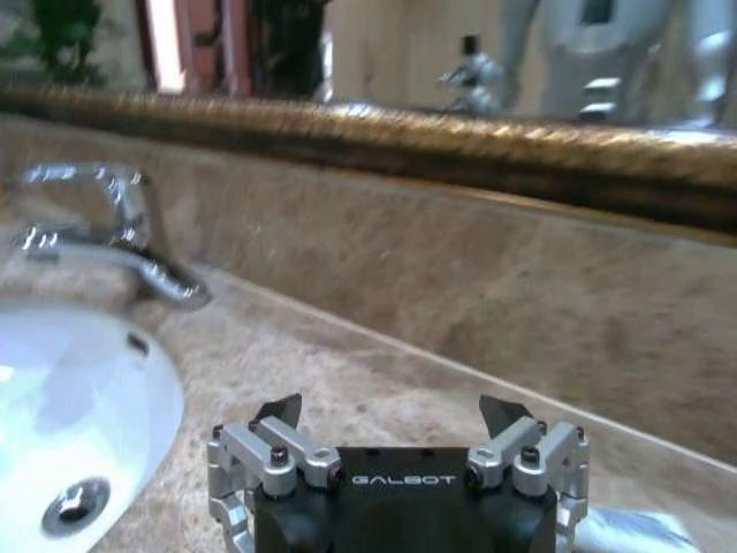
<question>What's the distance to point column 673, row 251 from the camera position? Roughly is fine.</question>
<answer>Maybe 267mm.</answer>
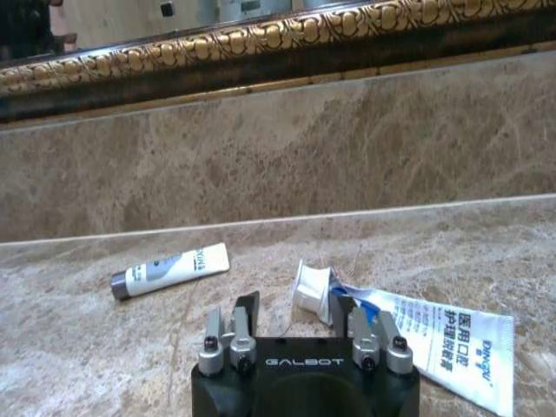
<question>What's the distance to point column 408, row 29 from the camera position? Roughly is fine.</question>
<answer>Maybe 284mm.</answer>
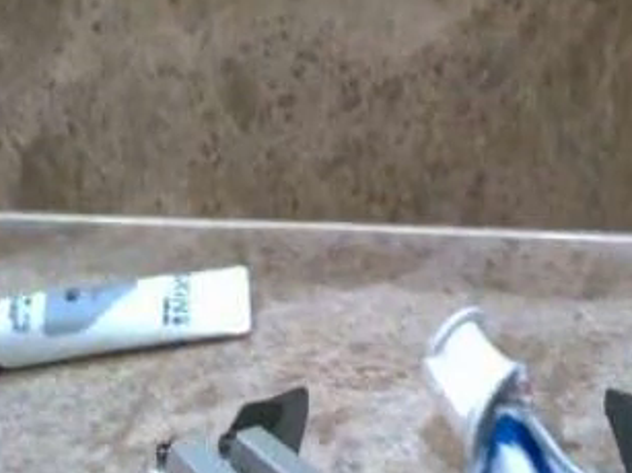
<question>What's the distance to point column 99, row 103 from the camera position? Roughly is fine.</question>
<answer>Maybe 385mm.</answer>
